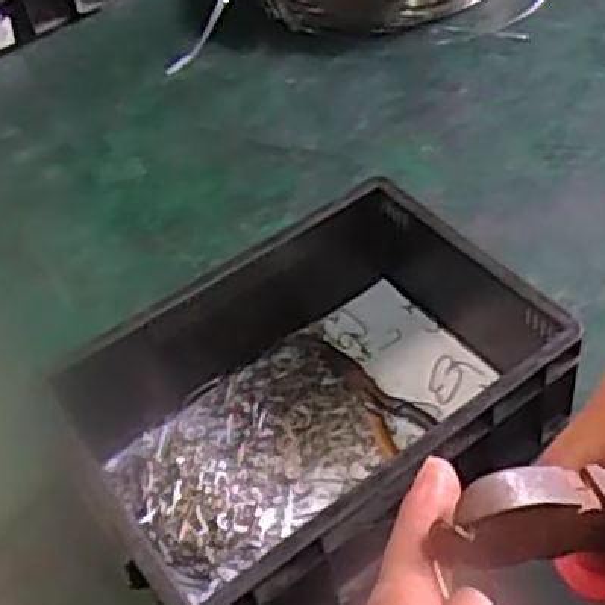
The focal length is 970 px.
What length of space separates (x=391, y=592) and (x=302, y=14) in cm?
109.1

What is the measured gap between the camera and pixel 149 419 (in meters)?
0.82

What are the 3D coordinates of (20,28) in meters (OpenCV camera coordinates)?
(-0.363, -0.358, 1.273)

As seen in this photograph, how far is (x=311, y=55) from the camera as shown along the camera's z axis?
119.2cm

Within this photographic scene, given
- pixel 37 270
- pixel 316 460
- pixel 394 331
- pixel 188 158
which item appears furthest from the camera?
pixel 188 158

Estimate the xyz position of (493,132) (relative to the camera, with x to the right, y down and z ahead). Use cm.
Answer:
(21.3, -18.9, 105.2)

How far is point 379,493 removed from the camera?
2.104 ft

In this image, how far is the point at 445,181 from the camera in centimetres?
100.2

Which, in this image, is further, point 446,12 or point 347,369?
point 446,12

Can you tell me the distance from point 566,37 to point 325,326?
1.710 ft

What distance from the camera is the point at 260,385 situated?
0.84 m

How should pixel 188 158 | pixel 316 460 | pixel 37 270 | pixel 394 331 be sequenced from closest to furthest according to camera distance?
pixel 316 460, pixel 394 331, pixel 37 270, pixel 188 158

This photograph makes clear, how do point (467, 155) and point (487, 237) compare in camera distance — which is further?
point (467, 155)

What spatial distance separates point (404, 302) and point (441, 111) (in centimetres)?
30.9

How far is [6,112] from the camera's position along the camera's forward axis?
1252mm

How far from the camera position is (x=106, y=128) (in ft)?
3.80

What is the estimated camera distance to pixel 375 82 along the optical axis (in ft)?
3.77

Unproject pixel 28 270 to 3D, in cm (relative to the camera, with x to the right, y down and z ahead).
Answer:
(-27.0, -3.4, 99.5)

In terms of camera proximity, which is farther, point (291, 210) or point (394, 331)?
point (291, 210)

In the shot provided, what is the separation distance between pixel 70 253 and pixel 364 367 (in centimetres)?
35.7

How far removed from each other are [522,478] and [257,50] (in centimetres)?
106.5

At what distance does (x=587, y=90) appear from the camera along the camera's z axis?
1.07m

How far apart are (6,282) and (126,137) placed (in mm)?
249
